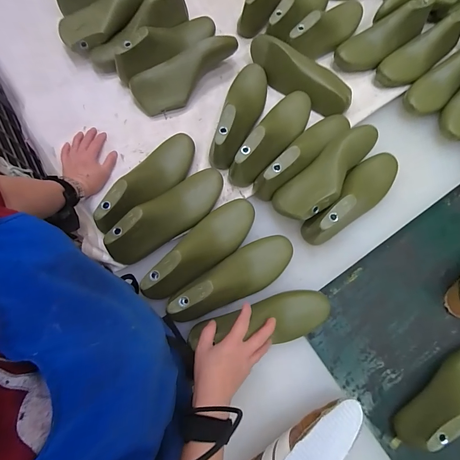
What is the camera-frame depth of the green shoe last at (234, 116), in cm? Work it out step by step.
Edges: (257, 64), (223, 169)
Physical size parallel to the image plane ≈ 22.6 cm
Apparent size = √((257 - 223)² + (169 - 64)²) = 110 px
Focal length ≈ 290 px
Distance from the camera = focal length × physical size / apparent size = 290 × 22.6 / 110 = 59.6 cm
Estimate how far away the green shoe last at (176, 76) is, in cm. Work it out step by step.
Edges: (133, 99), (238, 44)
Physical size parallel to the image plane ≈ 25.4 cm
Apparent size = √((238 - 133)² + (99 - 44)²) = 119 px
Distance from the camera = focal length × physical size / apparent size = 290 × 25.4 / 119 = 61.9 cm
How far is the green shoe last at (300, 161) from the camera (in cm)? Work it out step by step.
Edges: (254, 195), (344, 115)
Physical size parallel to the image plane ≈ 23.0 cm
Apparent size = √((344 - 254)² + (195 - 115)²) = 120 px
Distance from the camera = focal length × physical size / apparent size = 290 × 23.0 / 120 = 55.6 cm
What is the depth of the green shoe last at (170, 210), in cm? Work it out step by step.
Edges: (107, 251), (222, 178)
Physical size parallel to the image plane ≈ 24.3 cm
Apparent size = √((222 - 107)² + (251 - 178)²) = 136 px
Distance from the camera = focal length × physical size / apparent size = 290 × 24.3 / 136 = 51.8 cm
